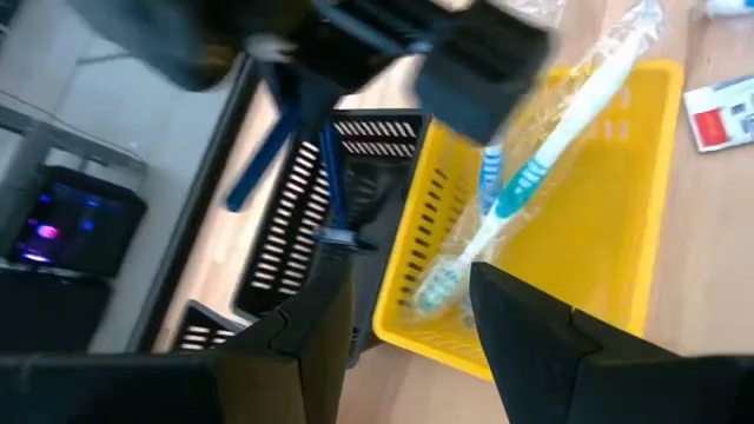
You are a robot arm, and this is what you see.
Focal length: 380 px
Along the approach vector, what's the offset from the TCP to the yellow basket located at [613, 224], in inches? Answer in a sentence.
The along-axis distance from the fingertips to the yellow basket located at [613, 224] works out to 3.7 inches.

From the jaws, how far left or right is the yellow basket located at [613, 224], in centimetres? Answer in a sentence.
To be in line with the yellow basket located at [613, 224], the fingertips should slide 11.5 centimetres to the right.

